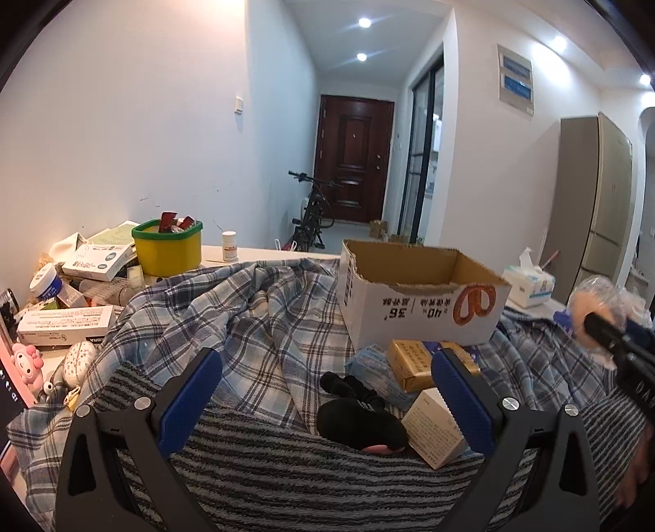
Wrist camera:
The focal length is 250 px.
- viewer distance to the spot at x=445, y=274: 15 in
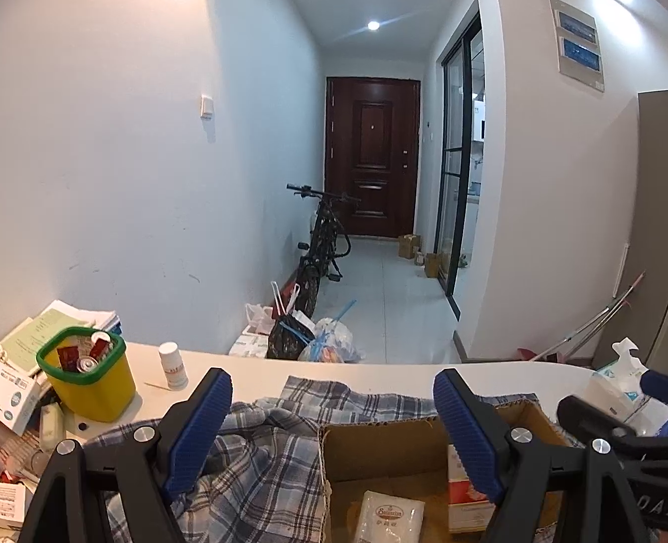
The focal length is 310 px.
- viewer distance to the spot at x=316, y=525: 8 in
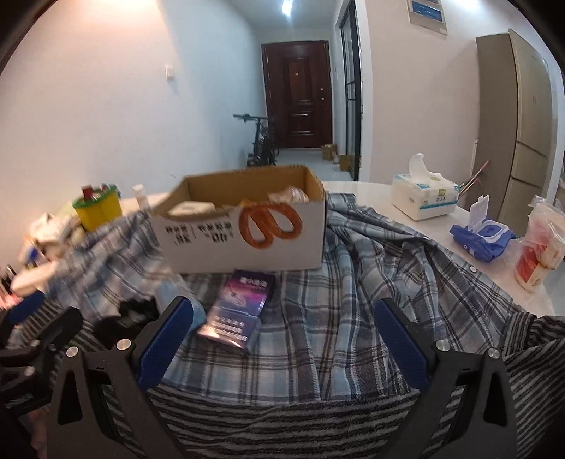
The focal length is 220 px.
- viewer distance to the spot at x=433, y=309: 7 in
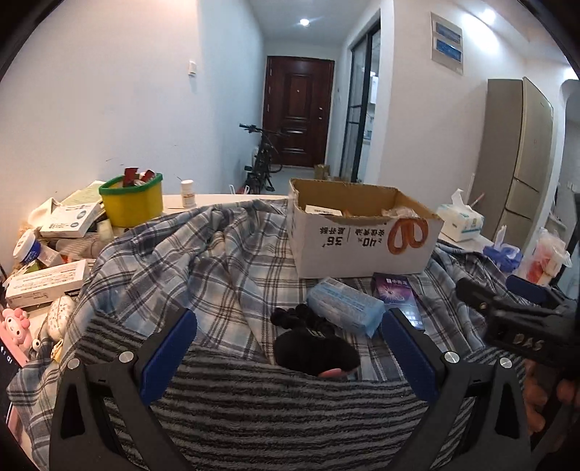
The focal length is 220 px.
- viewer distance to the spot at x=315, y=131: 145 in
